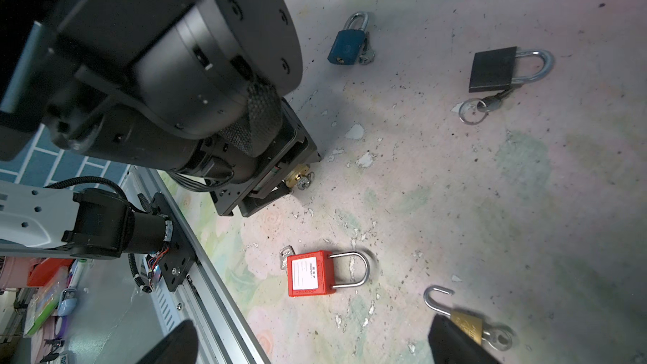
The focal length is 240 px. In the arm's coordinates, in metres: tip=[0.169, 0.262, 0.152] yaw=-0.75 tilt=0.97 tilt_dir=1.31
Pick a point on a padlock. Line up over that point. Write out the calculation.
Padlock: at (310, 267)
Where the gripper would land: (401, 306)
Gap right in the picture: about -0.077 m
Gap up in the picture: about 0.032 m
Picture right, in the arm's axes = (cos(yaw), sin(yaw)) = (cos(-0.75), sin(-0.75)) = (0.732, -0.682)
Picture up, in the arm's axes = (-sin(yaw), cos(yaw)) = (0.682, 0.732)
Move = gap right * picture right + gap up * picture up = -0.077 * (0.732, -0.682) + 0.032 * (0.682, 0.732) = (-0.035, 0.076) m
Target = tip + move = (0.169, 0.262) + (-0.035, 0.076) = (0.134, 0.338) m
Distance to move = sqrt((-0.035)^2 + 0.076^2) = 0.084 m
Lined up to begin with (within 0.02 m)? 0.084 >= 0.02, so no
